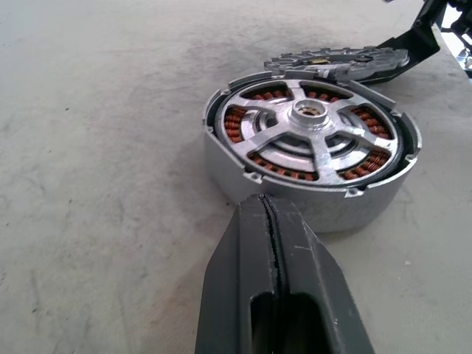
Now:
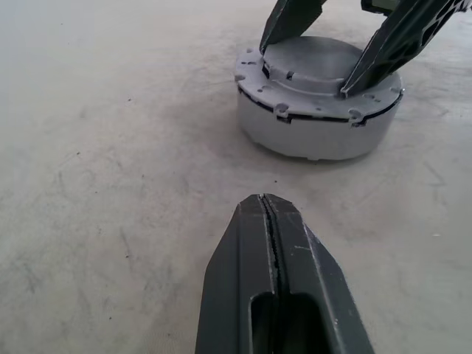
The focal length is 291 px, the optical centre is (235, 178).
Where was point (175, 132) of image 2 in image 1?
[115, 146]
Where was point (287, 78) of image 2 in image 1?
moved
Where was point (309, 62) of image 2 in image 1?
moved
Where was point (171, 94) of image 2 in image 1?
[116, 102]
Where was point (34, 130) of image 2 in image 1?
out of view
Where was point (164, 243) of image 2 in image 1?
[86, 289]
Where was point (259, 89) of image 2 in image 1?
moved
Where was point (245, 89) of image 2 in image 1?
moved
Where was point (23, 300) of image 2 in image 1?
out of view
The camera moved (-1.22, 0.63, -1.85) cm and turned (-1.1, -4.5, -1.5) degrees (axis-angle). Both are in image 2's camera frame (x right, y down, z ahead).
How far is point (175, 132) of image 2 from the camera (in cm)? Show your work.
Same point in image 1: (115, 146)
Lens distortion: small
Without the rotation = (115, 146) rotated by (1.1, 4.5, 1.5) degrees = (142, 139)
Shift in x = 142 - 175 = -33 px
Pixels from centre = 142 - 235 = -93 px
Depth = (focal length × move right - pixels from centre × move ahead) / shift = (291 × (-1.22) - (-93) × (-1.85)) / (-33) = (-355.02 - 172.05) / (-33) = -527.07 / (-33) = 16.0 cm
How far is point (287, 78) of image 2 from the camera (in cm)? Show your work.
Same point in image 1: it moved, so can't triangulate
Depth by eye ≈ 13.6 cm
